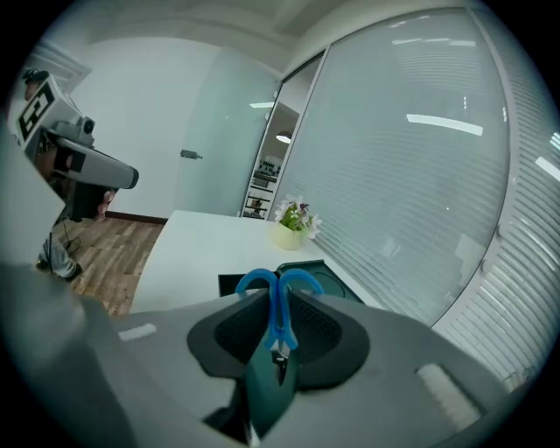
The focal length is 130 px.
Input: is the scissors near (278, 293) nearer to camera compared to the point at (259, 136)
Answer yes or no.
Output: yes
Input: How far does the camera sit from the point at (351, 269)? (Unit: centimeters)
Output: The distance from the camera to the point at (351, 269) is 48.3 cm.
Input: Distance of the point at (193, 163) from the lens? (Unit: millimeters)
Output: The estimated depth of the point at (193, 163) from the camera is 1245 mm.
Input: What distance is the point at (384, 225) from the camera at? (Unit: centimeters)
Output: The z-distance from the camera to the point at (384, 225) is 39.3 cm.
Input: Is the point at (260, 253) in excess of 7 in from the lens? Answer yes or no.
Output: yes
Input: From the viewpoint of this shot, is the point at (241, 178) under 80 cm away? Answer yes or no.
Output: no
